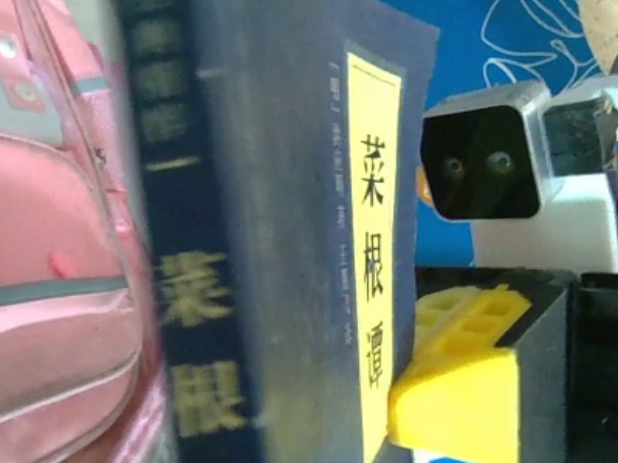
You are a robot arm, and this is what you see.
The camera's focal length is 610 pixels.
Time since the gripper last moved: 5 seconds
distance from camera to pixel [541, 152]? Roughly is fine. Approximately 21 cm
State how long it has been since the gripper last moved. 5 seconds
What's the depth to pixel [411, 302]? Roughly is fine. Approximately 17 cm
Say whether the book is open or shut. The book is shut.
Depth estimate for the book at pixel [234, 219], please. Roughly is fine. Approximately 5 cm
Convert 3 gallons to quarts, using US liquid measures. 12 quarts
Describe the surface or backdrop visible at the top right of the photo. It is bright blue with white curved line drawings on it.
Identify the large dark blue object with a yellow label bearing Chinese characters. It is a hardcover-style book with a Chinese title.
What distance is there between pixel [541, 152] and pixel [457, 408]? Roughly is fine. Approximately 9 cm
